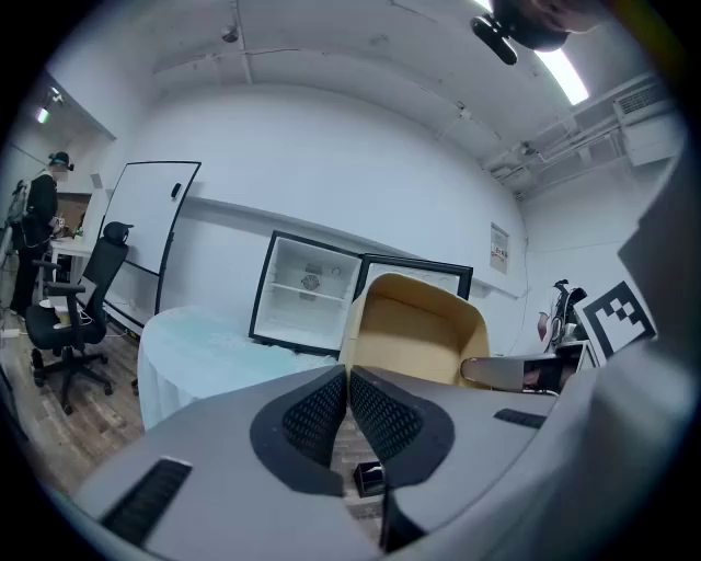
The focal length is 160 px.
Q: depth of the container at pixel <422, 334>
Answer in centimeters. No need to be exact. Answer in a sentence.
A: Along the camera's viewing axis, the container at pixel <422, 334> is 16cm out.
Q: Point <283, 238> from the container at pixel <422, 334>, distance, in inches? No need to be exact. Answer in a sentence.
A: The 3D distance between point <283, 238> and the container at pixel <422, 334> comes to 25in.
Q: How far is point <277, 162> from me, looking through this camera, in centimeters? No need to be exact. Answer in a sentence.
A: Point <277, 162> lies at roughly 110cm from the camera.
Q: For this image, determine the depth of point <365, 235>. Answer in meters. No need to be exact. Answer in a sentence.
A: From the viewpoint of this photo, point <365, 235> is 1.22m away.
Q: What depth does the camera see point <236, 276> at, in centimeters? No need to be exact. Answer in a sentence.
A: Relative to the camera, point <236, 276> sits at a depth of 113cm.
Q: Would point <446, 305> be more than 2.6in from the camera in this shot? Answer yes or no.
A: Yes.
